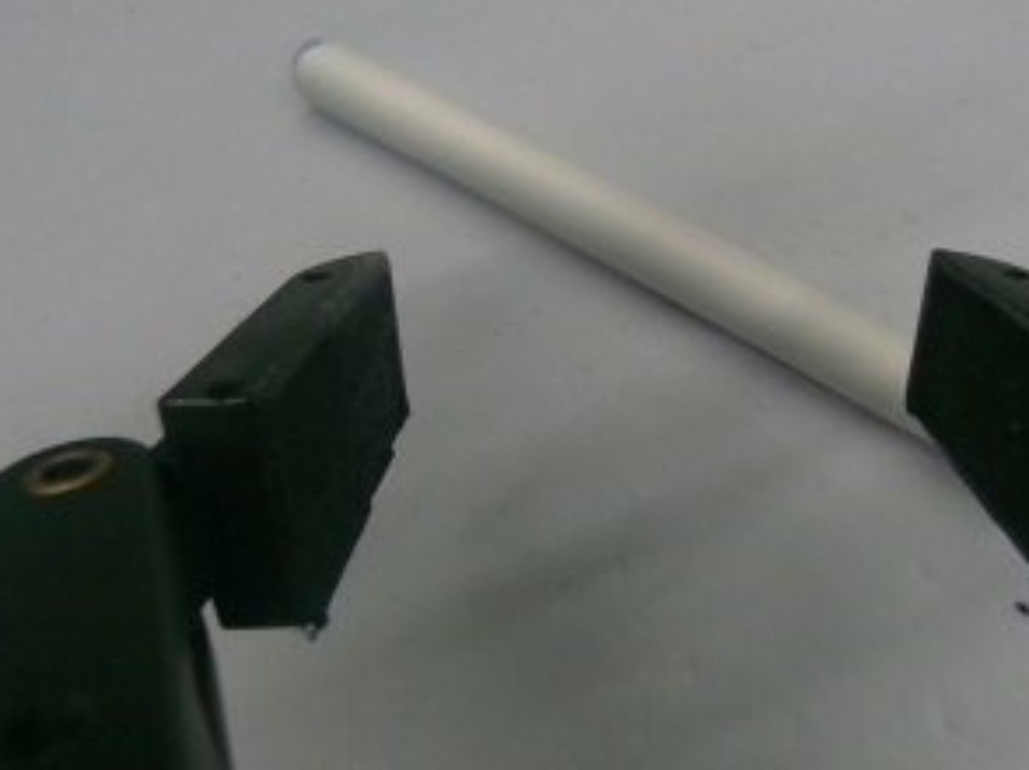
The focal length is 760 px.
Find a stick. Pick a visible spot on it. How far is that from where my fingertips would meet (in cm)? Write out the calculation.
Where the fingertips would meet: pixel (653, 318), depth ≈ 10.8 cm
Stick: pixel (614, 222), depth ≈ 12.8 cm
Ahead = object depth − fingertip depth = 12.8 − 10.8 = 2.0 cm
Right of the fingertips ≈ -0.6 cm
Down from the fingertips ≈ -1.7 cm
Distance = √(ahead² + right² + down²) = √(2.0² + (-0.6)² + (-1.7)²) = 2.7 cm
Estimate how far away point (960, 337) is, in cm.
9.5
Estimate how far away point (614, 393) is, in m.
0.13
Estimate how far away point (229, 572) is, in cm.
7.6
